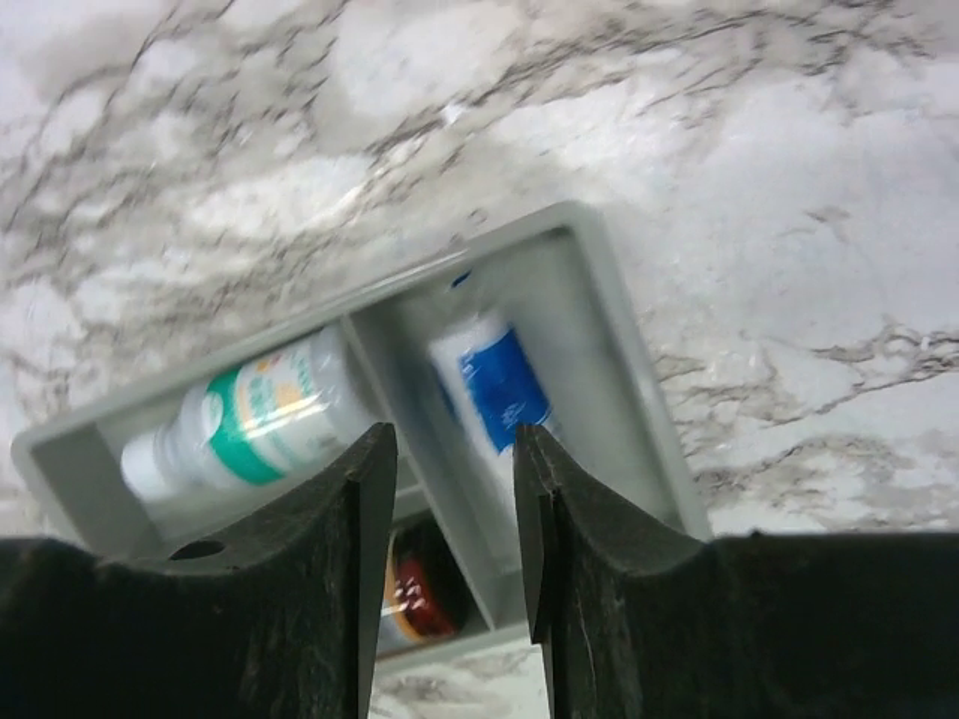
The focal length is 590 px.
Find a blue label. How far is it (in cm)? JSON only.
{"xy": [504, 390], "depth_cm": 20.1}
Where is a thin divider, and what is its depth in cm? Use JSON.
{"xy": [457, 520], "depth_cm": 22.6}
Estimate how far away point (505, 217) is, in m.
0.216
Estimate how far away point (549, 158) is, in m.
0.209
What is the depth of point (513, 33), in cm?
19.9
